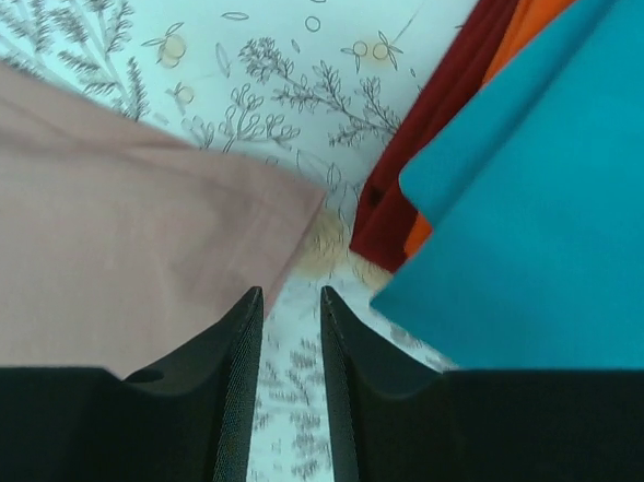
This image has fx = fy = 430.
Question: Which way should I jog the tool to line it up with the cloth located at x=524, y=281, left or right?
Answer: Right, no doubt.

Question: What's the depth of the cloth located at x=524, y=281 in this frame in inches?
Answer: That's 5.5 inches.

